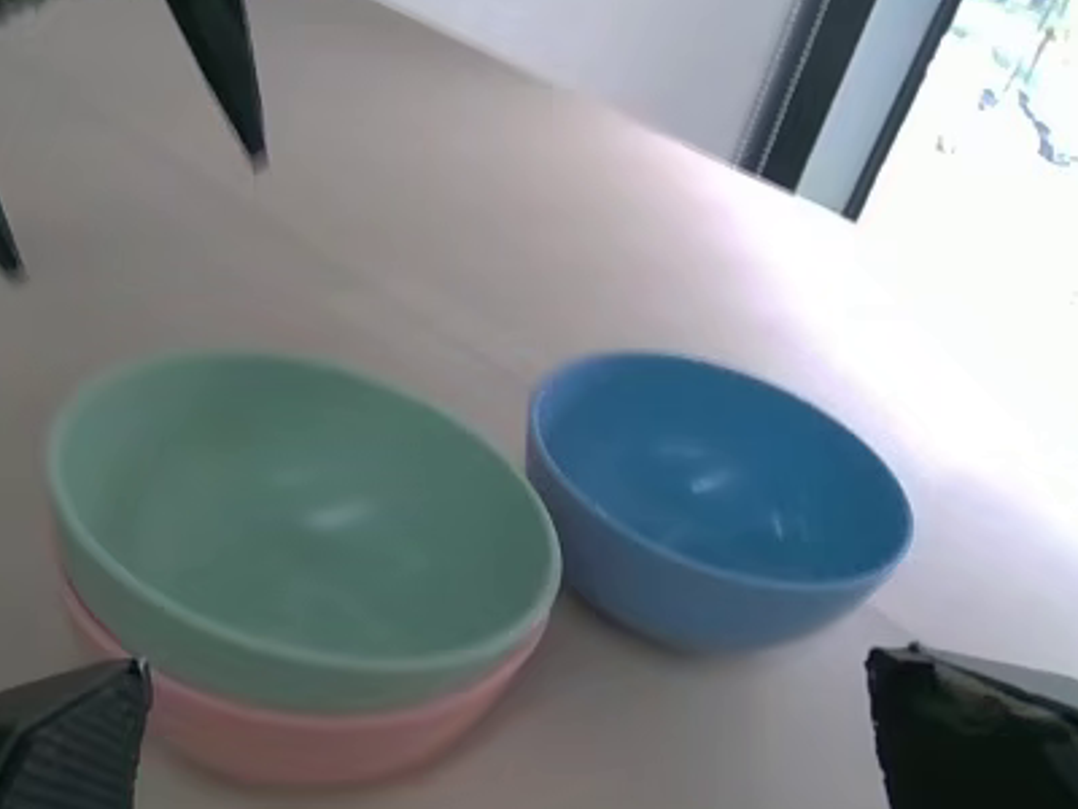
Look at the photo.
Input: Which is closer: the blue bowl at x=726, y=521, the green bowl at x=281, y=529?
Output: green bowl
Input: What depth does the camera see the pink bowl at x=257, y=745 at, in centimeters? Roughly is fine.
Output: 25
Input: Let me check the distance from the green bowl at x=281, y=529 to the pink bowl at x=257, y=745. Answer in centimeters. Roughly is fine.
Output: 9
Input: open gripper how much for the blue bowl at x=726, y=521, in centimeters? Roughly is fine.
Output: 12
